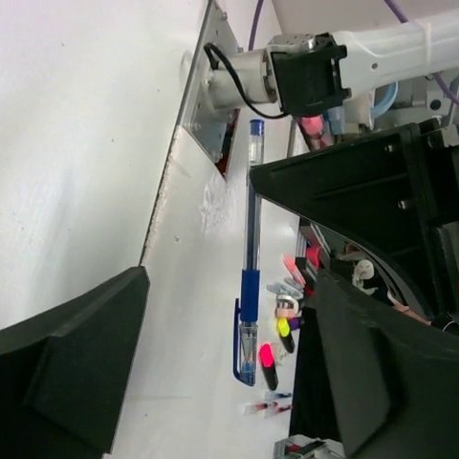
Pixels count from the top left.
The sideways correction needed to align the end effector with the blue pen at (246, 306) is 0.8 cm to the right.
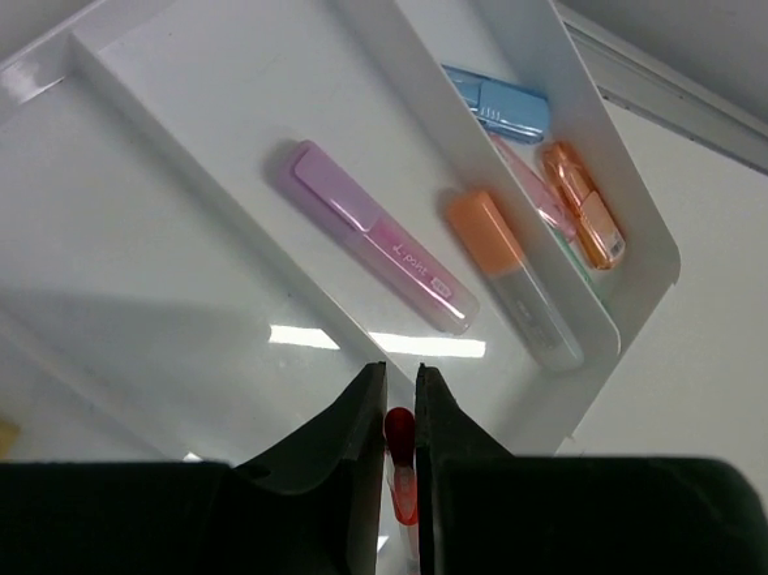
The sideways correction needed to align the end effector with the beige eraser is 13.4 cm to the left.
